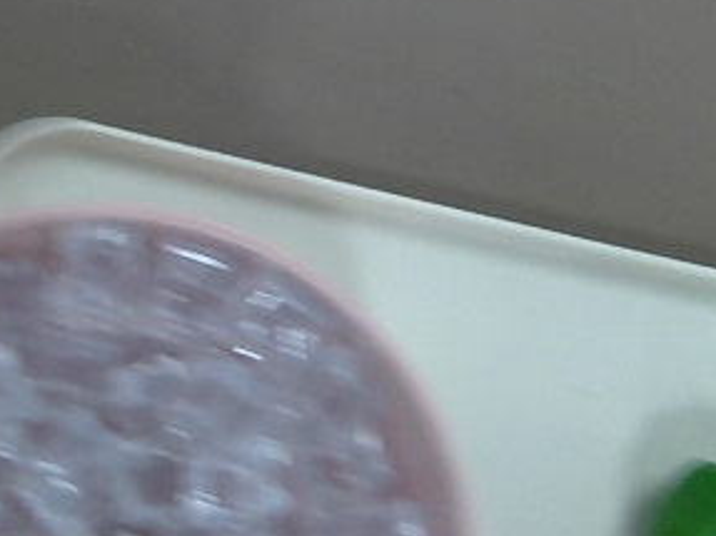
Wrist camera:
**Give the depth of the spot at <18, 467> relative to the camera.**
12.0 inches.

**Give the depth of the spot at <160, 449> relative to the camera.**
12.3 inches.

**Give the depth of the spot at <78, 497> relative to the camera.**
12.2 inches.

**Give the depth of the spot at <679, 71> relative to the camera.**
15.7 inches.

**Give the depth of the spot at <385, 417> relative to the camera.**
12.3 inches.

